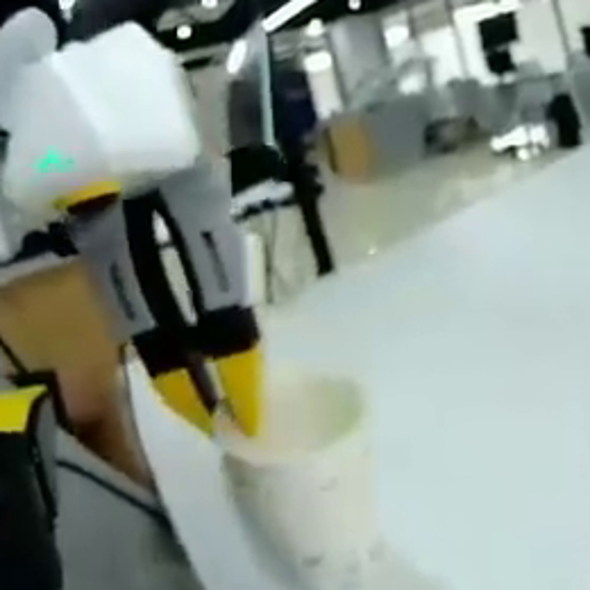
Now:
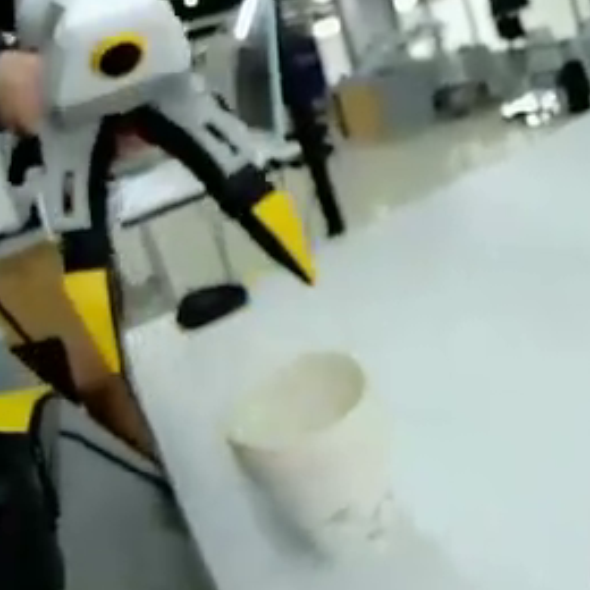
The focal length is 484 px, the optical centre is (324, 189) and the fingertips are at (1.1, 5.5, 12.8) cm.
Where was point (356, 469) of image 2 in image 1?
[354, 494]
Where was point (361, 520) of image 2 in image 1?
[357, 548]
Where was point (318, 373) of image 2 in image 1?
[317, 393]
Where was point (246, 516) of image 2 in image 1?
[243, 540]
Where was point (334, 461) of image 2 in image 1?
[333, 482]
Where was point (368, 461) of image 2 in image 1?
[366, 487]
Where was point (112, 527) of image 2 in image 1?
[110, 554]
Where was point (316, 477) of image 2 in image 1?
[314, 498]
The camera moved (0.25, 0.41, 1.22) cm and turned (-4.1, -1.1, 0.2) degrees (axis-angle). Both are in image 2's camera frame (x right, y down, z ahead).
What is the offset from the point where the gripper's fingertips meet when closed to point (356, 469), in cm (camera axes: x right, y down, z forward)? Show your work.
In image 1: (354, 494)
Lens distortion: too large to triangulate
Estimated depth ≈ 18.6 cm
Right of the camera ≈ 1.4 cm
Down from the camera ≈ 12.3 cm
From the fingertips = (right, down, depth) - fingertips = (1.4, 12.3, 18.6) - (1.1, 5.5, 12.8) = (0.3, 6.8, 5.8) cm
Between the fingers? no
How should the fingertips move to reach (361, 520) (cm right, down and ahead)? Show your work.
In image 1: (357, 548)
Lens distortion: too large to triangulate
Estimated depth ≈ 19.7 cm
Right of the camera ≈ 1.8 cm
Down from the camera ≈ 16.3 cm
From the fingertips = (right, down, depth) - fingertips = (1.8, 16.3, 19.7) - (1.1, 5.5, 12.8) = (0.7, 10.8, 6.9) cm
Between the fingers? no
